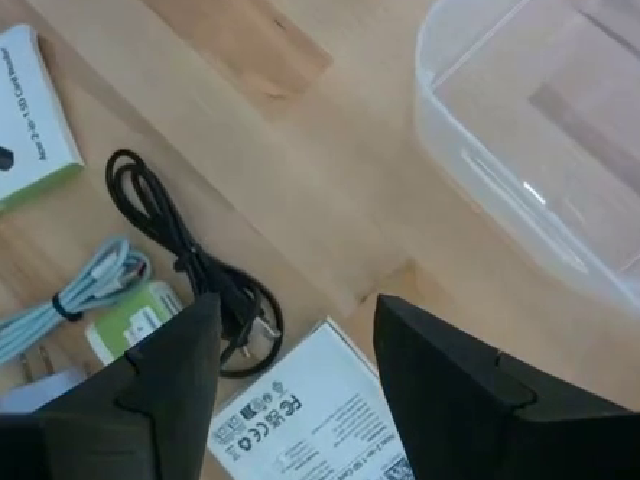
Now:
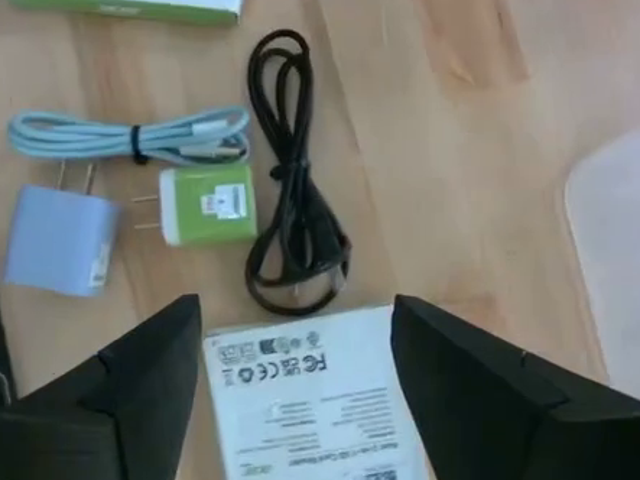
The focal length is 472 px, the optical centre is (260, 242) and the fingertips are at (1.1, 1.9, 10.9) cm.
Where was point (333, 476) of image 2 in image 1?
out of view
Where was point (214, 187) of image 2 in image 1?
[129, 319]
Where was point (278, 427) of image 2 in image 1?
[293, 472]
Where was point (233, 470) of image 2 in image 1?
out of view
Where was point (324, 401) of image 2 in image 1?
[315, 432]
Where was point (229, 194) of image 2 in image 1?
[142, 319]
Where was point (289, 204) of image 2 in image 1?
[200, 286]
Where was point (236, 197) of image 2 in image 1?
[148, 318]
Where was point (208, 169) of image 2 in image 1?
[117, 308]
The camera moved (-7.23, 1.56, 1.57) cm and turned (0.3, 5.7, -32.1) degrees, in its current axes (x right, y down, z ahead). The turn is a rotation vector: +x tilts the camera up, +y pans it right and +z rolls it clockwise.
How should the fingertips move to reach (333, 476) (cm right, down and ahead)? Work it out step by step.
Same point in image 1: out of view, so can't triangulate
Depth by eye ≈ 19.6 cm
Right of the camera = (x − centre x) × depth ÷ focal length = (333 − 260) × 19.6 ÷ 472 = 3.0 cm
Down from the camera = (y − centre y) × depth ÷ focal length = (476 − 242) × 19.6 ÷ 472 = 9.7 cm
Offset = (right, down, depth) − fingertips = (3.0, 9.7, 19.6) − (1.1, 1.9, 10.9) = (1.9, 7.8, 8.7) cm
Is that point where the fingertips would close? no
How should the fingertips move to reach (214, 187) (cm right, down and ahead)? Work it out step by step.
Same point in image 1: (129, 319)
Lens distortion: small
Without the rotation = (129, 319) rotated by (-0.3, -5.7, 32.1) degrees = (56, 227)
Shift in x = 56 − 214 = -158 px
Pixels from centre = 56 − 260 = -204 px
Depth = (focal length × move right − pixels from centre × move ahead) ÷ shift = (472 × (-7.23) − (-204) × 1.57) ÷ (-158) = (-3412.56 − (-320.28)) ÷ (-158) = -3092.28 ÷ (-158) = 19.6 cm
Right of the camera = (x − centre x) × depth ÷ focal length = (214 − 260) × 19.6 ÷ 472 = -1.9 cm
Down from the camera = (y − centre y) × depth ÷ focal length = (187 − 242) × 19.6 ÷ 472 = -2.3 cm
Offset = (right, down, depth) − fingertips = (-1.9, -2.3, 19.6) − (1.1, 1.9, 10.9) = (-3.0, -4.2, 8.7) cm
Is that point where the fingertips would close? no
